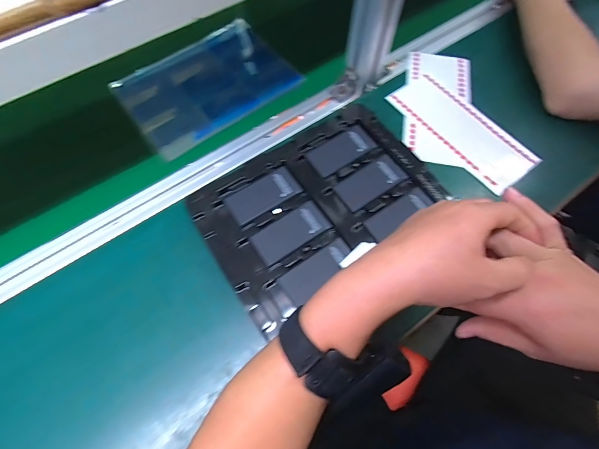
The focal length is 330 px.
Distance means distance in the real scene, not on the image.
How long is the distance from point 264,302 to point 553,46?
535 mm

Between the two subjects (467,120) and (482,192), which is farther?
(467,120)

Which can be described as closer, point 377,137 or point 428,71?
point 377,137

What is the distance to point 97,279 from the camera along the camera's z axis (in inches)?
16.07

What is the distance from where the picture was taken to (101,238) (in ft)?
1.35

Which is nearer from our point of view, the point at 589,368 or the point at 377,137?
the point at 589,368

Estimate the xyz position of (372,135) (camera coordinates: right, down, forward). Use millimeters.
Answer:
(96, -117, 434)

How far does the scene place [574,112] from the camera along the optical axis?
0.59m

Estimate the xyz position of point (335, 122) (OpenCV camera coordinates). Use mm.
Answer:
(48, -137, 440)

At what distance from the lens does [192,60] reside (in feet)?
1.70

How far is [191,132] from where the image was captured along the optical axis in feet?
1.54

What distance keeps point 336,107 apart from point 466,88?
200mm

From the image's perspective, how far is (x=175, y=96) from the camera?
49.3 centimetres

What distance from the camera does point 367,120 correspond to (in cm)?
43.7

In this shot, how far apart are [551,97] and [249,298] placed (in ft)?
2.14

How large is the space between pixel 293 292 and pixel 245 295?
52 mm

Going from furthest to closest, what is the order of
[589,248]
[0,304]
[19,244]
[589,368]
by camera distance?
[589,248] > [19,244] > [0,304] > [589,368]

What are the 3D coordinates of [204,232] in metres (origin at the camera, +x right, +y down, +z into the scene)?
(-0.110, 0.010, 0.383)

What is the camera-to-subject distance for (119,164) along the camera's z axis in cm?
58.8

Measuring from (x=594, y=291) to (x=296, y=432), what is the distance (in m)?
0.24

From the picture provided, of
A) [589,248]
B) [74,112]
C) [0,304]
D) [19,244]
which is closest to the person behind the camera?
[0,304]

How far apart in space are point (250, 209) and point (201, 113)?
19.6cm

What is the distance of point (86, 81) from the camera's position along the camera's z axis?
0.52 m
